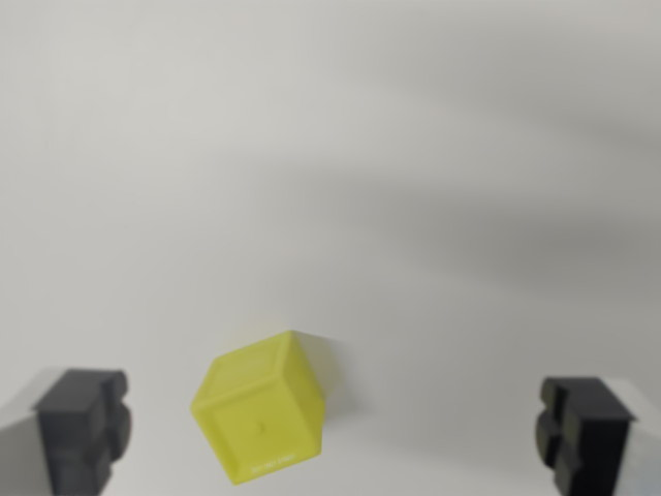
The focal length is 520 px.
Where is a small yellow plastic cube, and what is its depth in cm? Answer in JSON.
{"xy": [258, 403], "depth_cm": 28.1}
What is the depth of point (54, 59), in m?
0.284
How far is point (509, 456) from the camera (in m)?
0.346
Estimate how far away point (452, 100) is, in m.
0.287
